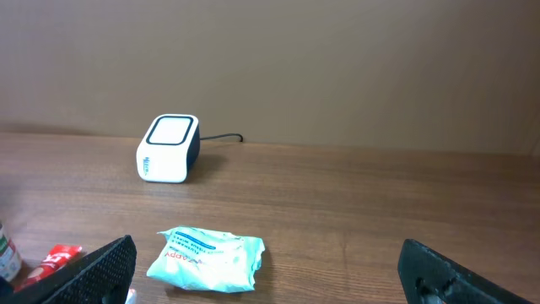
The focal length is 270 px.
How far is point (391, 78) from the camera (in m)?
0.548
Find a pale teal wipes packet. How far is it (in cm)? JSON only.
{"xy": [208, 260], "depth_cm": 28.7}
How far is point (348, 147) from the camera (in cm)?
61.9
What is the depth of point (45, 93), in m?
0.642
